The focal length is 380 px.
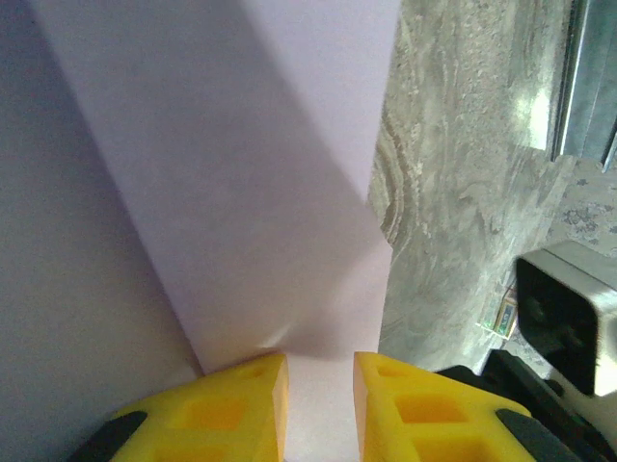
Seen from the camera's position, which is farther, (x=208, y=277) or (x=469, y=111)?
(x=469, y=111)

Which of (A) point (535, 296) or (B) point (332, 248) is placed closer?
(B) point (332, 248)

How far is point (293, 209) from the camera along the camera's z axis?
0.09 m

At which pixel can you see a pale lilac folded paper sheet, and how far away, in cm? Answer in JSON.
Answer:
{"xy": [270, 193], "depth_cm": 7.8}

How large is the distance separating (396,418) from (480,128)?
14.2 centimetres

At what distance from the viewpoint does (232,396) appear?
0.07 meters

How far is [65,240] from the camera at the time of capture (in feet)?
0.17

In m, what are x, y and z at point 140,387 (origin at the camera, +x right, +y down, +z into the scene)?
(-0.032, 0.029, 0.069)

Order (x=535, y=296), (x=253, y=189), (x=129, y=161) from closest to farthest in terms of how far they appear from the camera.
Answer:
(x=129, y=161)
(x=253, y=189)
(x=535, y=296)

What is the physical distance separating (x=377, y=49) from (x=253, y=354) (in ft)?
0.26

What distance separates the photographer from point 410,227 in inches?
5.59

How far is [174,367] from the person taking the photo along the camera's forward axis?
0.243ft

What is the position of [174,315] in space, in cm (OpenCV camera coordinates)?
(-2.6, 1.6, 7.0)

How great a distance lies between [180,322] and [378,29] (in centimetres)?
7.7

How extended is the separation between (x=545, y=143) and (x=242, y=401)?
319 millimetres

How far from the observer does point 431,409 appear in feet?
0.23

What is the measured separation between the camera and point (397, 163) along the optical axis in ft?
0.38

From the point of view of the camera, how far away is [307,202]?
0.09 meters
